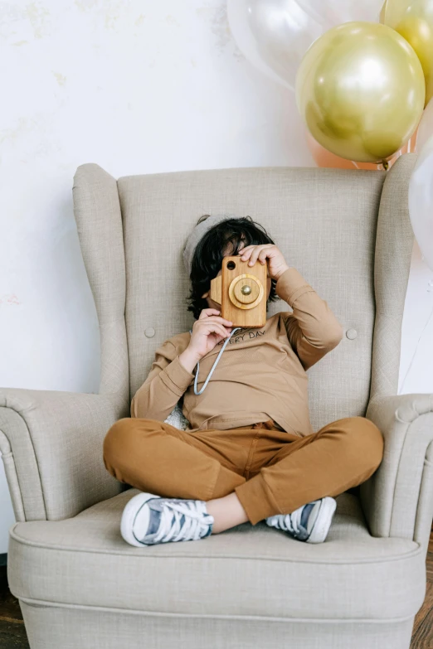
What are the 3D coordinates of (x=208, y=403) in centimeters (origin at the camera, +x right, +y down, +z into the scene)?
(-1, 15, 118)

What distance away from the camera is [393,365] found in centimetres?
126

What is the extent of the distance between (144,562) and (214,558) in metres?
0.09

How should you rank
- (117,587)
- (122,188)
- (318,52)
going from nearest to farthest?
1. (117,587)
2. (318,52)
3. (122,188)

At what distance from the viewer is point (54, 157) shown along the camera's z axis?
5.23ft

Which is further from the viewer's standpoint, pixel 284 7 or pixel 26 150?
pixel 26 150

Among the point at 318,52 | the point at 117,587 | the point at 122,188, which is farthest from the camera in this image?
the point at 122,188

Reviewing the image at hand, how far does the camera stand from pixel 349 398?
50.2 inches

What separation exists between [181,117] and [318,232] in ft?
1.65

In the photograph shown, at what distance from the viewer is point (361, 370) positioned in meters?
1.29

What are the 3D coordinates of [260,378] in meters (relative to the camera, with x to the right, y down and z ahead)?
(0.08, 0.10, 1.19)

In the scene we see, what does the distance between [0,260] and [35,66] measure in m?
0.49

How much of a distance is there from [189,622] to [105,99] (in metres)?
1.23

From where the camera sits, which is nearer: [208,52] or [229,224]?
[229,224]

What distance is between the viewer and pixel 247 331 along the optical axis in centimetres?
126

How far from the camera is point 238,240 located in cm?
127

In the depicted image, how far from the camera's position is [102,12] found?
1576 mm

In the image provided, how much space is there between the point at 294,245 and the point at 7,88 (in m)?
0.84

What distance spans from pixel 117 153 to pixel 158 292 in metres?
0.43

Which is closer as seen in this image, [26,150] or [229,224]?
[229,224]

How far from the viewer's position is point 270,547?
2.76 ft

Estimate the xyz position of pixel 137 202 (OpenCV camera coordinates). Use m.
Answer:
(-0.18, -0.27, 1.41)

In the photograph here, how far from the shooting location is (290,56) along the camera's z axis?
1327mm
